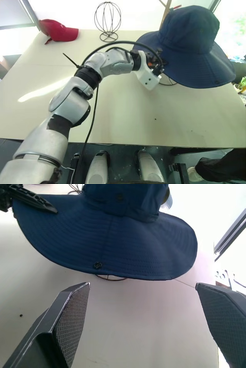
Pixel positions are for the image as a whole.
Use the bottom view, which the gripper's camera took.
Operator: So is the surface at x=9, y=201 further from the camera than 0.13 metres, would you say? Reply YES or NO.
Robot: YES
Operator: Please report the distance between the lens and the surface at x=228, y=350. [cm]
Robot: ~7.2 centimetres
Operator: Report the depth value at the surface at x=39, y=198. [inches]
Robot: ~8.5 inches
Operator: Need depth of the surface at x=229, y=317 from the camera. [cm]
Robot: ~7.0 centimetres
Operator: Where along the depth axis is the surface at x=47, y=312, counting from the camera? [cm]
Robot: ~6.4 centimetres
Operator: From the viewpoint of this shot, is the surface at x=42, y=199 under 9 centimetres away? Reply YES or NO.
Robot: NO
